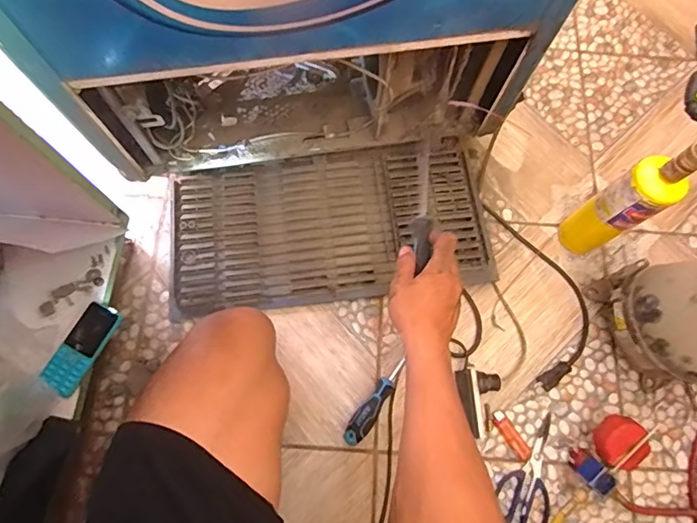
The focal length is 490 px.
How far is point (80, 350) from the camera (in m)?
0.67
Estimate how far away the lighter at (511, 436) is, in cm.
77.5
